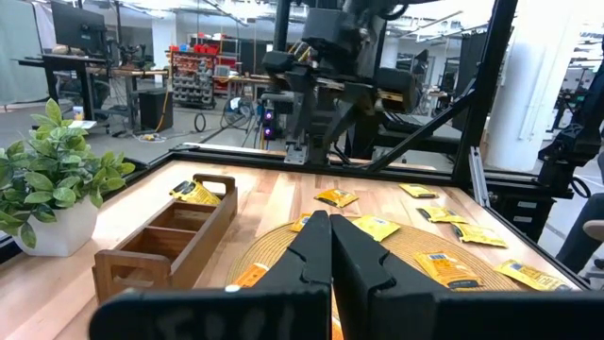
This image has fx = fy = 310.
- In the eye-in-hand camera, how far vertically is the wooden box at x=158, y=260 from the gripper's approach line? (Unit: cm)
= down: 12.7
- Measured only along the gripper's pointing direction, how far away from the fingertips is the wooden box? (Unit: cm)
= 15.3
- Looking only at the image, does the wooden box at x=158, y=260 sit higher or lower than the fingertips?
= lower
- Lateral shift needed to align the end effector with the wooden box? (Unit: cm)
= left: 15.4
